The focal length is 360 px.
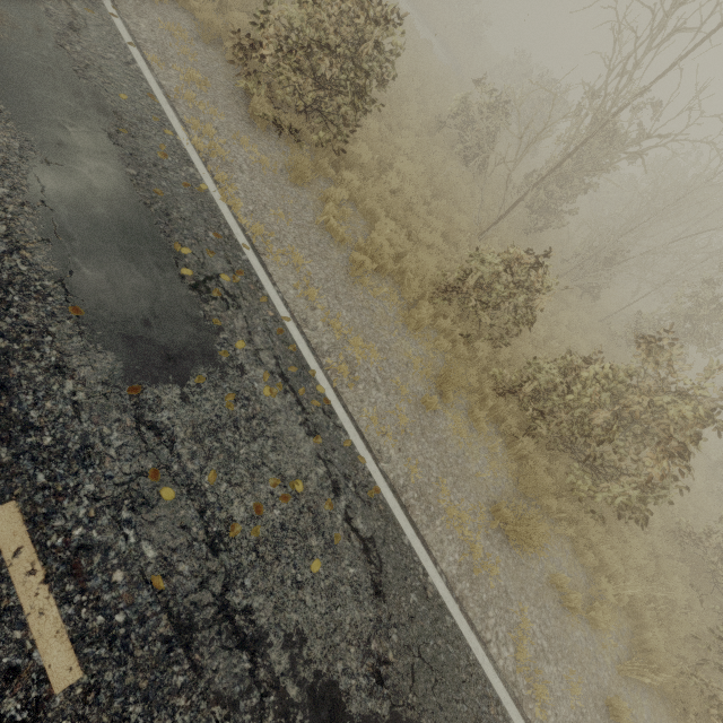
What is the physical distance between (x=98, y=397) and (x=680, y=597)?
1160 centimetres

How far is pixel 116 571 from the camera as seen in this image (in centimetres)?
320

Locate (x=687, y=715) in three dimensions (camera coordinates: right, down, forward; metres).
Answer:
(6.15, 6.69, 6.82)

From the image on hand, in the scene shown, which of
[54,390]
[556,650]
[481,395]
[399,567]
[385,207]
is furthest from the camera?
[385,207]

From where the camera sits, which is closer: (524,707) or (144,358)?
(144,358)

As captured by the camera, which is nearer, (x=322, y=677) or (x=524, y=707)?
(x=322, y=677)

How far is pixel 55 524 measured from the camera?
3.12m

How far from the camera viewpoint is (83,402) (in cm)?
365

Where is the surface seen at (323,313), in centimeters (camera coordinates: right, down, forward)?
(-68, -86, 650)

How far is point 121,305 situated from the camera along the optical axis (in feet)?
14.2

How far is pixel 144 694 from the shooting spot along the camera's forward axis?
2.94 metres

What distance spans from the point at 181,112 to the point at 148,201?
9.43 ft

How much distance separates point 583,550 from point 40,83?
1220 cm

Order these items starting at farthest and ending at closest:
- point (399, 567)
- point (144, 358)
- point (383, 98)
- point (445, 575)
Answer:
1. point (383, 98)
2. point (445, 575)
3. point (399, 567)
4. point (144, 358)

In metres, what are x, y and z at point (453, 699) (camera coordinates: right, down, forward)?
(1.11, 4.09, 4.37)

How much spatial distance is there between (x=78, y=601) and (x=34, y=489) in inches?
40.1

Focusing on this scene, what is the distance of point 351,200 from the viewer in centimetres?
902

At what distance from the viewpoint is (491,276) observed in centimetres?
820

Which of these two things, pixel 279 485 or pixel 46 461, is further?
pixel 279 485

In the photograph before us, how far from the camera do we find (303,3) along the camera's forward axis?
7145 mm

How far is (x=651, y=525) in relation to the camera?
8680mm
